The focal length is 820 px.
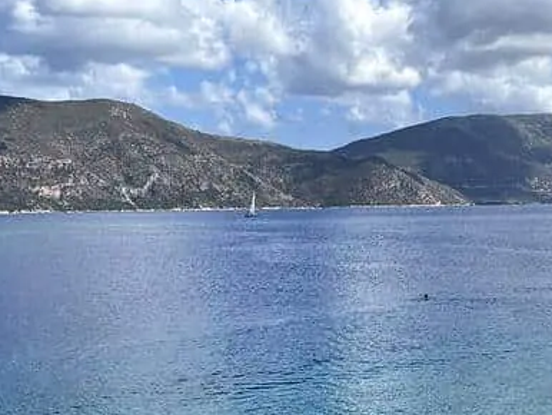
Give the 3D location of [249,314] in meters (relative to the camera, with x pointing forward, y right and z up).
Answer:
(75.71, -2.34, -9.92)

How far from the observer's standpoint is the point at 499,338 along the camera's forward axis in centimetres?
6005

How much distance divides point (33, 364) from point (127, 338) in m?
10.0

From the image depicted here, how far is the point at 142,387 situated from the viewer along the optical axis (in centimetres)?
4886

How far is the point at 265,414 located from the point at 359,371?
10725 mm

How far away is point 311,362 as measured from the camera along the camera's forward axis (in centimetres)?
5396

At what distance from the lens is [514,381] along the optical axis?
153ft

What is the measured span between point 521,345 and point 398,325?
13.2 meters

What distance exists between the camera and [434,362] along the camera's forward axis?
52572 millimetres

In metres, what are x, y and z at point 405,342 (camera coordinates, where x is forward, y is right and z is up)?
(60.11, 9.65, -10.13)

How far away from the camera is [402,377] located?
4896cm

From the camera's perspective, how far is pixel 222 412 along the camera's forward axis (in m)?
42.6

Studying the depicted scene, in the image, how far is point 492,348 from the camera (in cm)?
5644

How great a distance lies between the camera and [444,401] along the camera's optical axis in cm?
4291

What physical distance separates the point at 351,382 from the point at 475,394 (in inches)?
301

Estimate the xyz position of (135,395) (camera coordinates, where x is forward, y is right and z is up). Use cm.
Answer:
(4688, -790, -1073)
